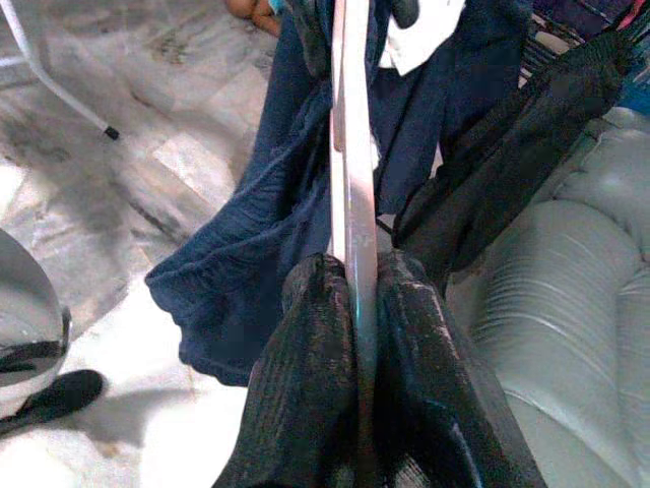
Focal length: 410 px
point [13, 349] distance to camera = 35.4 centimeters
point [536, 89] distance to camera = 44.0 centimeters
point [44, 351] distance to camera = 39.1 centimeters
